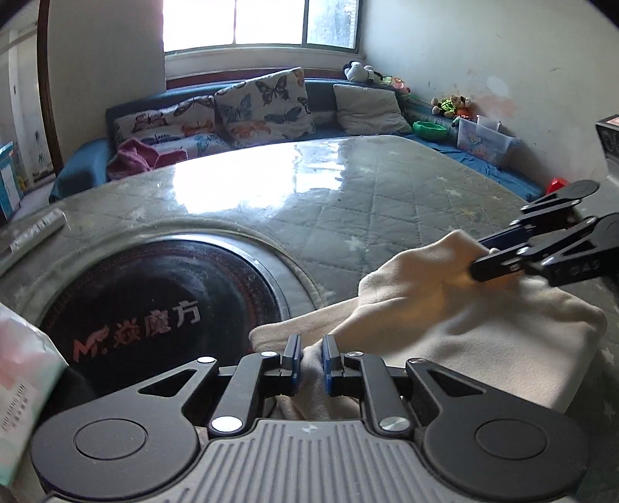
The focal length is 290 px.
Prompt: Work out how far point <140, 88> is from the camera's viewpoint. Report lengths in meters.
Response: 1.227

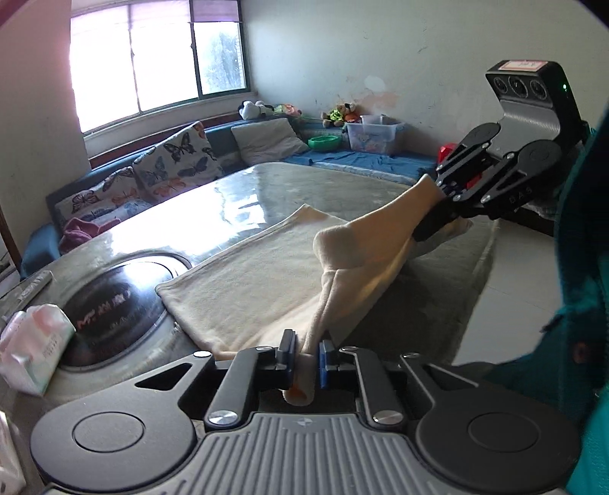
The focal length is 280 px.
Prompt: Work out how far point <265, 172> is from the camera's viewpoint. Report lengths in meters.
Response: 0.785

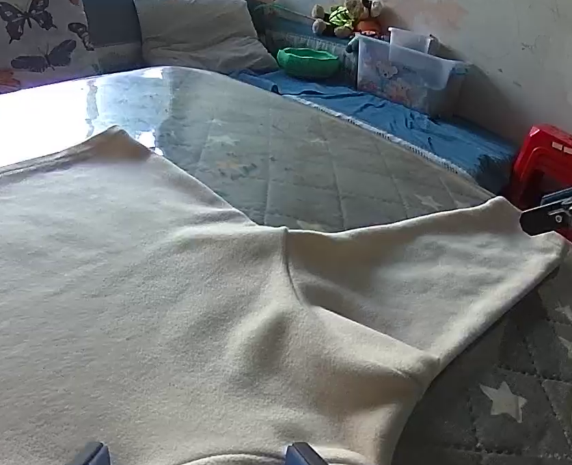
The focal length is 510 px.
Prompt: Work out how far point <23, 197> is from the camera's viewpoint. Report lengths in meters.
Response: 0.293

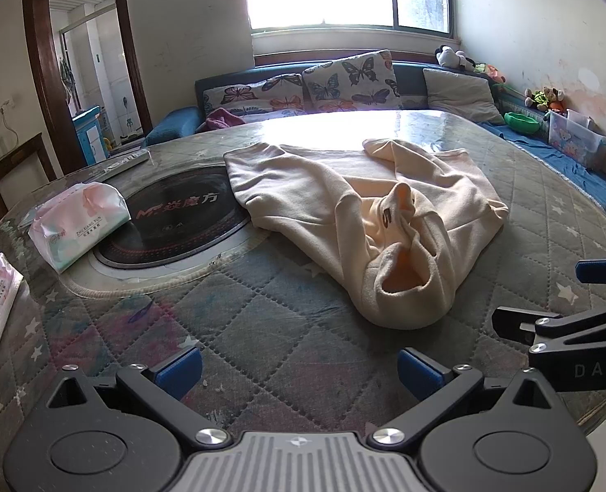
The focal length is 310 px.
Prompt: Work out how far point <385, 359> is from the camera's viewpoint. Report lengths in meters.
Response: 0.169

